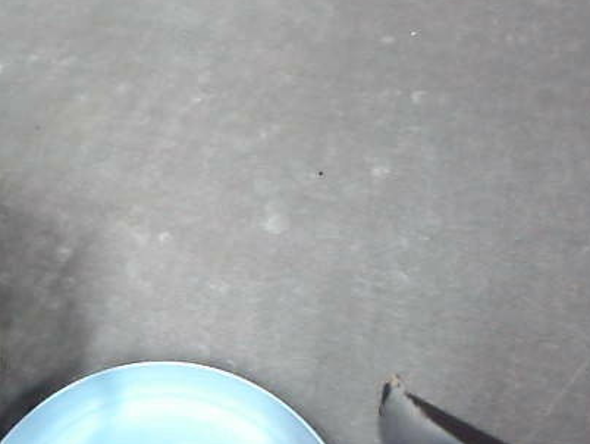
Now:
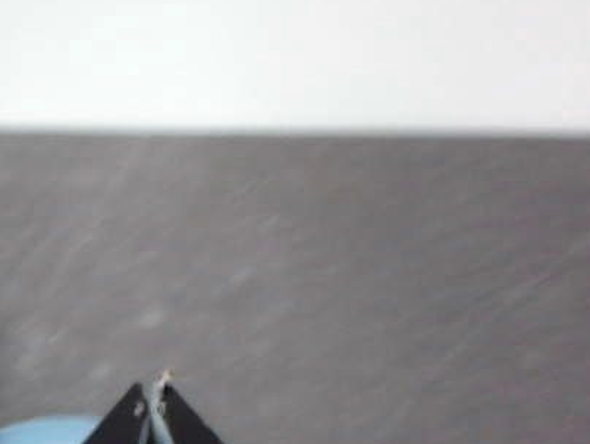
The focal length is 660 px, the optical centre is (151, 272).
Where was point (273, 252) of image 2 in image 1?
[425, 137]
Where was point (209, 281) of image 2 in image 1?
[344, 175]
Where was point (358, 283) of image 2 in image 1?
[532, 191]
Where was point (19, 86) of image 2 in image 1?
out of view
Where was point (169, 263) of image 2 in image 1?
[295, 145]
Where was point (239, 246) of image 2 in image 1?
[383, 125]
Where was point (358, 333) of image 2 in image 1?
[529, 263]
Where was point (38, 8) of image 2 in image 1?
out of view
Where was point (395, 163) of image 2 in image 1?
[587, 13]
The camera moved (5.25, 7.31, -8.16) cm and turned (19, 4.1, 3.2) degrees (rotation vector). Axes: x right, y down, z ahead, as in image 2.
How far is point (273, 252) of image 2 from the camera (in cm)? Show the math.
In image 1: (425, 137)
Lens distortion: small
With the camera's turn undone = (425, 137) rotated by (-19, -4.1, -3.2) degrees = (366, 346)
Shift in y = 346 - 252 = 94 px
Pixels from centre = 346 - 272 = 74 px
Depth = (focal length * move down - pixels from centre * move ahead) / shift = (660 * 7.31 - 74 * (-8.16)) / 94 = (4824.6 - (-603.84)) / 94 = 5428.44 / 94 = 57.7 cm
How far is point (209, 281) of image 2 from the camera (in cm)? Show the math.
In image 1: (344, 175)
Lens distortion: small
With the camera's turn undone = (344, 175) rotated by (-19, -4.1, -3.2) degrees = (295, 386)
Shift in y = 386 - 281 = 105 px
Pixels from centre = 386 - 272 = 114 px
Depth = (focal length * move down - pixels from centre * move ahead) / shift = (660 * 7.31 - 114 * (-8.16)) / 105 = (4824.6 - (-930.24)) / 105 = 5754.84 / 105 = 54.8 cm
